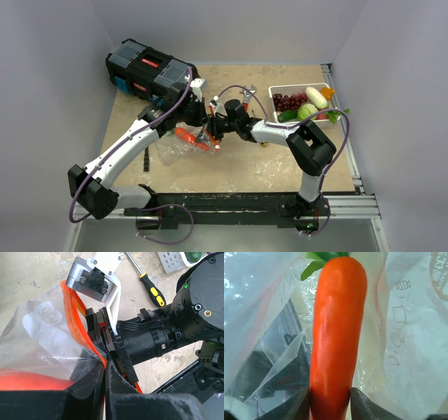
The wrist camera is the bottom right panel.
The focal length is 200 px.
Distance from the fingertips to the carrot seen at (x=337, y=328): 5.4 cm.
